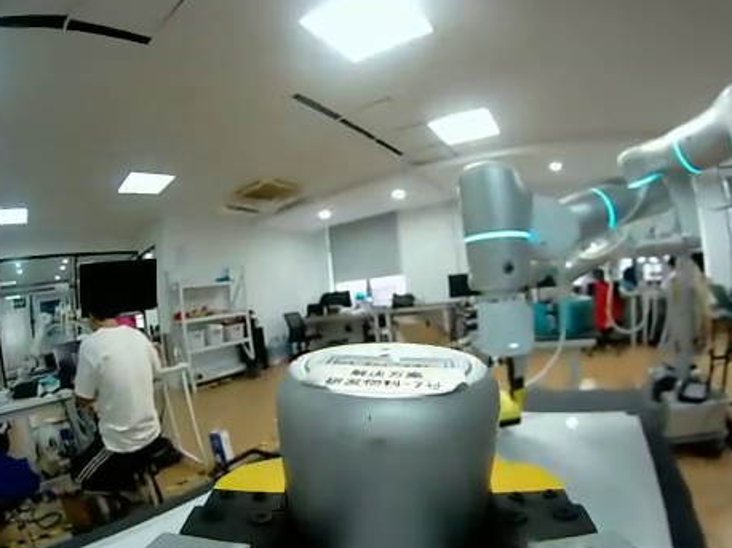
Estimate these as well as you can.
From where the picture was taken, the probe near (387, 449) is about 2.3in away.
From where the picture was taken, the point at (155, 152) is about 107.6in away.
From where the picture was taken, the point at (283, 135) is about 119.0in away.
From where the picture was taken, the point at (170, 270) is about 174.3in away.
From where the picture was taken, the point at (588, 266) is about 53.2in away.
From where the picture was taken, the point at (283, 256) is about 231.5in away.
